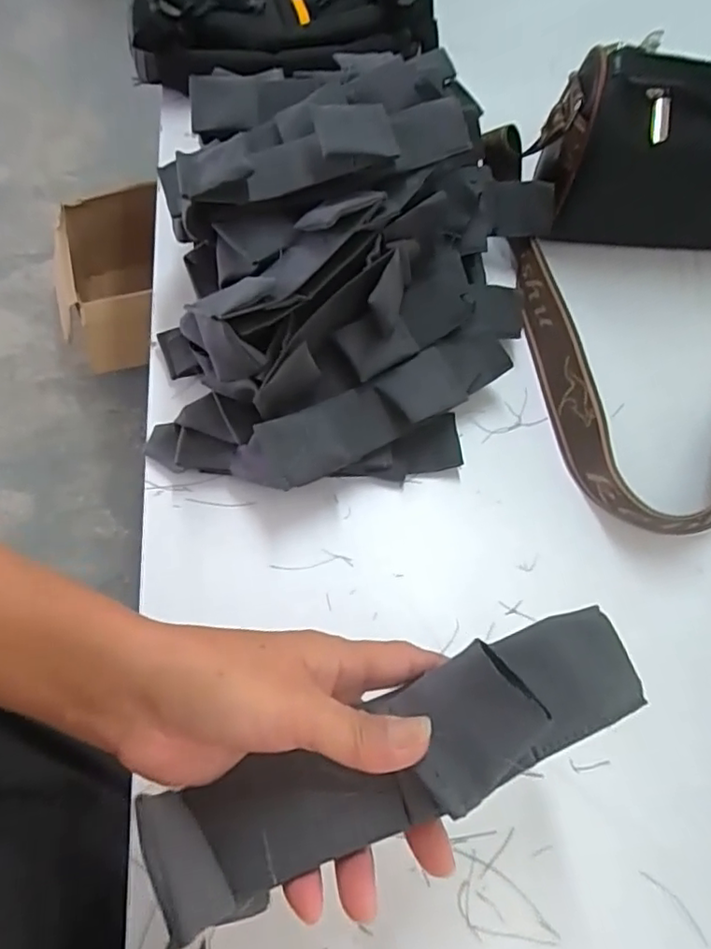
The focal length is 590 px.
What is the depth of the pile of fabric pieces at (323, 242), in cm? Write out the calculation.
Endpoints: (355, 56), (353, 475)
Real size ≈ 30.5 cm
Size in pixels = √((355 − 353)² + (475 − 56)²) = 419 px
Depth = focal length × real size / size in pixels = 590 × 30.5 / 419 = 42.9 cm
